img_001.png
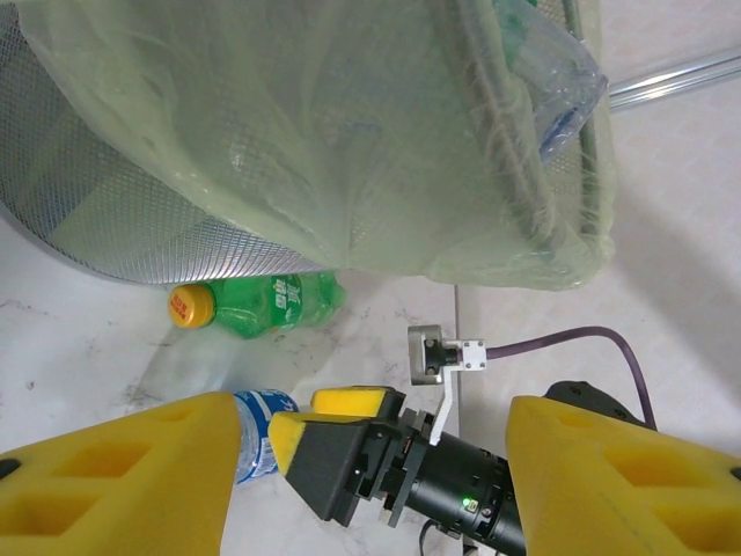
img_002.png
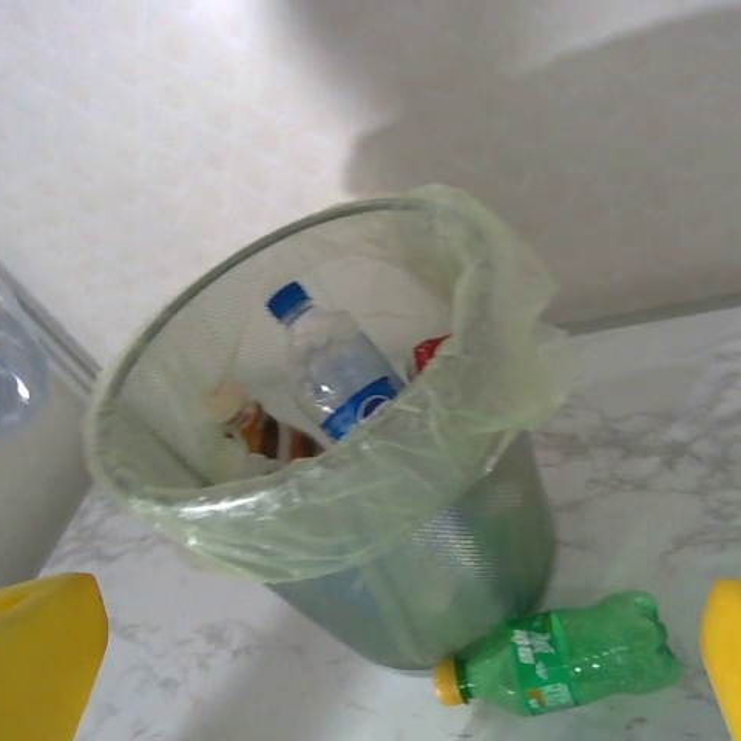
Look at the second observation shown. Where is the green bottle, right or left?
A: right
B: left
A: right
